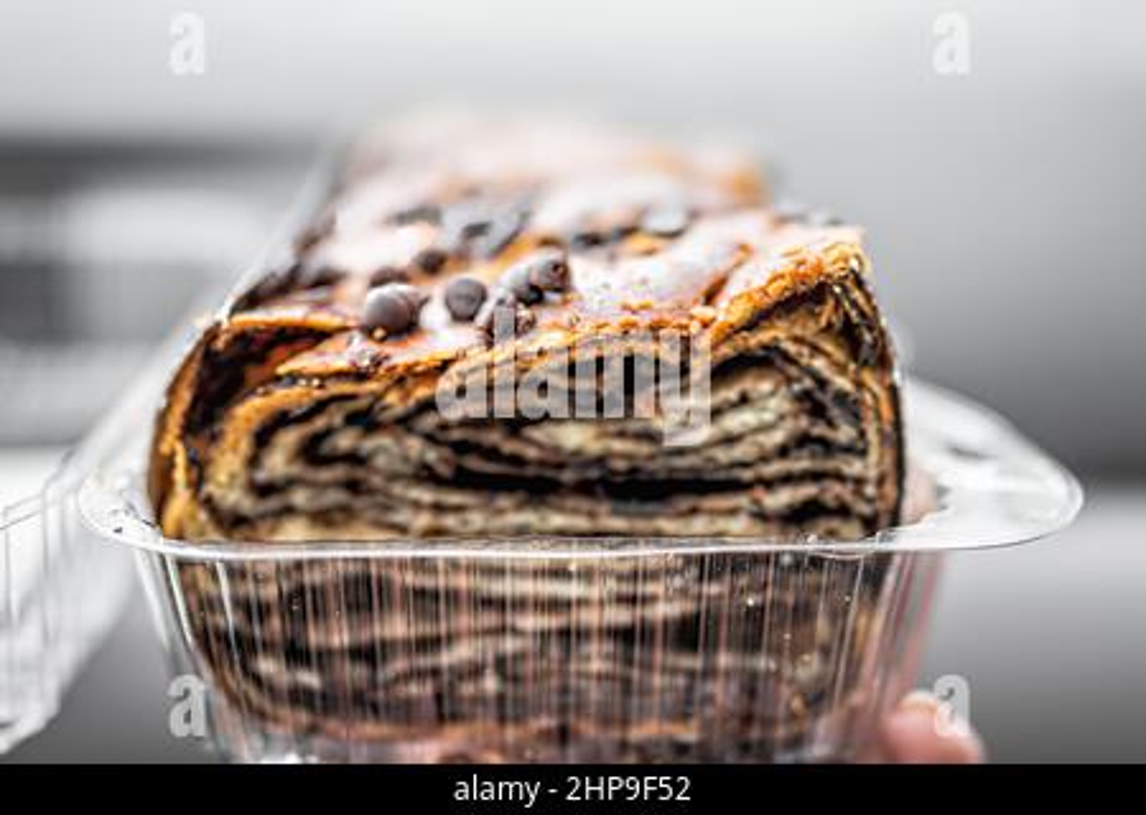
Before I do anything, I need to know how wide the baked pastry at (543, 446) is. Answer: 10.5 centimeters.
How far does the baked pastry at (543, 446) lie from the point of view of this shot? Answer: 30.6 centimeters.
